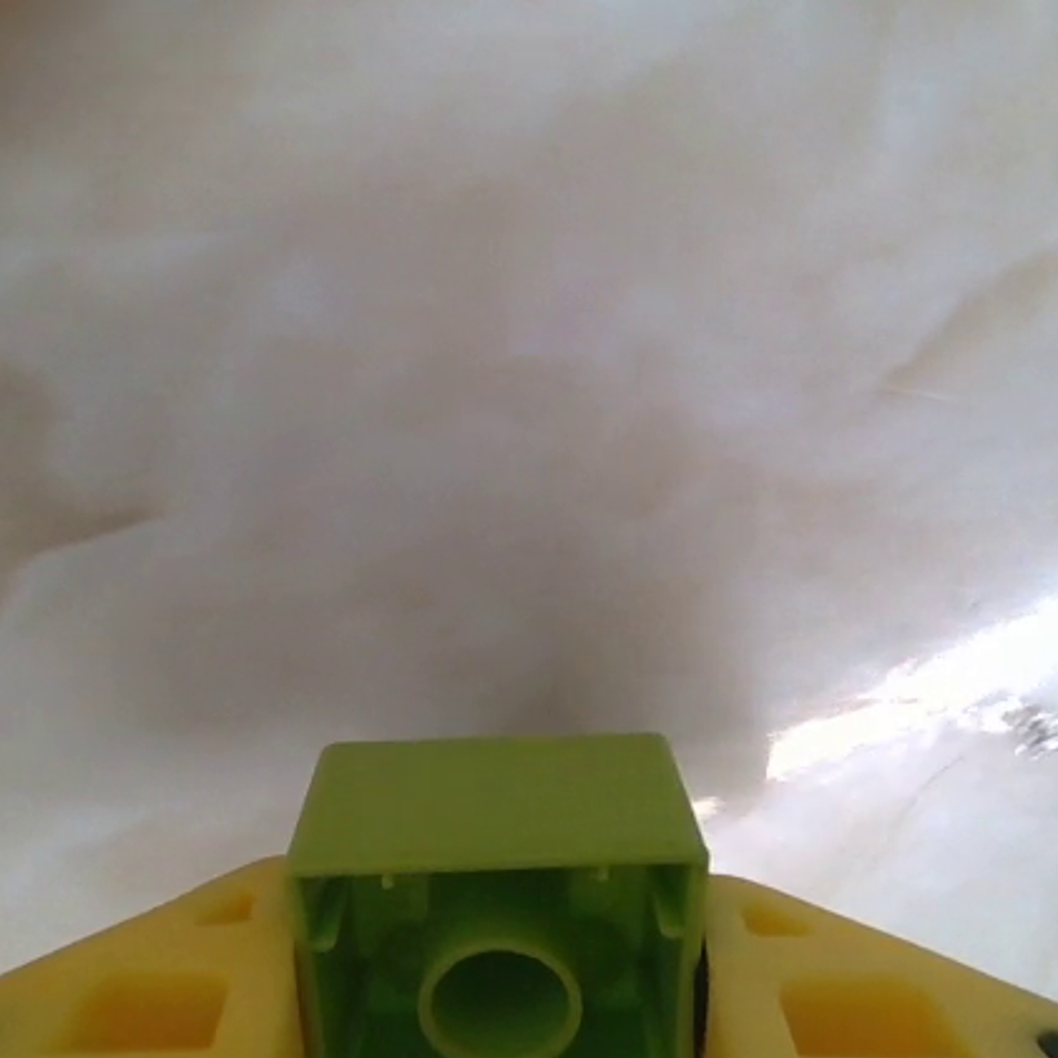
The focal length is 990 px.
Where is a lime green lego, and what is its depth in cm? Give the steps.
Location: (496, 895)
Opposite edges: (297, 947), (699, 947)
Apparent size = 699 - 297 = 402 px
True size ≈ 3.1 cm
Depth = focal length × true size / apparent size = 990 × 3.1 / 402 = 7.6 cm
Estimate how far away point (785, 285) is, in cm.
10.1
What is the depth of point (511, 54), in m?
0.097
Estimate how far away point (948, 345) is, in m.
0.102
